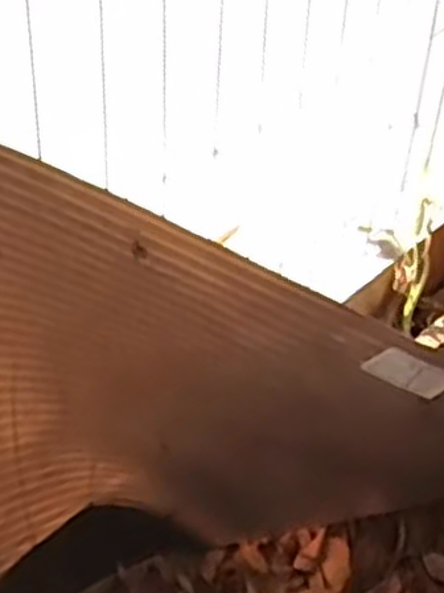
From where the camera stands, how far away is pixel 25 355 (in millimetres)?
1089

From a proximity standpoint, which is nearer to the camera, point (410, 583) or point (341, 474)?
point (341, 474)

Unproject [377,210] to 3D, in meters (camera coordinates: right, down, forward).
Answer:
(0.319, -0.177, 1.856)

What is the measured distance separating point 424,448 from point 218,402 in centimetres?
26.5

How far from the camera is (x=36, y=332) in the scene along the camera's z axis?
105.8 centimetres

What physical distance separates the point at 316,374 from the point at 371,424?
12.3cm

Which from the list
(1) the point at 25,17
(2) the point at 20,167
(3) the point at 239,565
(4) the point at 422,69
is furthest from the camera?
(4) the point at 422,69

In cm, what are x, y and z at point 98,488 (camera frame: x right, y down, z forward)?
(-17.7, 27.2, 133.3)

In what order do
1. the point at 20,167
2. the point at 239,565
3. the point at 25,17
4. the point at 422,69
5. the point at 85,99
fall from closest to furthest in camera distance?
the point at 20,167 < the point at 25,17 < the point at 85,99 < the point at 239,565 < the point at 422,69

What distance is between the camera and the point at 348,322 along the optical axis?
935 mm

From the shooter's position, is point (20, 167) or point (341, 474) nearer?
point (20, 167)

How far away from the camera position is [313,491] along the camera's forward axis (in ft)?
4.340

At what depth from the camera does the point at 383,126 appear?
1.763 metres

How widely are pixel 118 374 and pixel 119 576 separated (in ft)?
1.587

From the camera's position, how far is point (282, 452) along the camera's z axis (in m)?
1.219

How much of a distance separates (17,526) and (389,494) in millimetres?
518

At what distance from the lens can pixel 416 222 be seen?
6.151 feet

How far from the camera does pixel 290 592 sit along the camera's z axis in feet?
4.907

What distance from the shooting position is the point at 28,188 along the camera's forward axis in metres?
0.847

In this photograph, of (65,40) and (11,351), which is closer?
(65,40)

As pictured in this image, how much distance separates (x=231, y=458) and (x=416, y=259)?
0.726 m

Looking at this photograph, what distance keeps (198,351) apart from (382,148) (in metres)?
0.906

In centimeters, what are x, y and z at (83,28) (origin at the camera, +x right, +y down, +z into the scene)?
(-15.2, -29.5, 98.2)
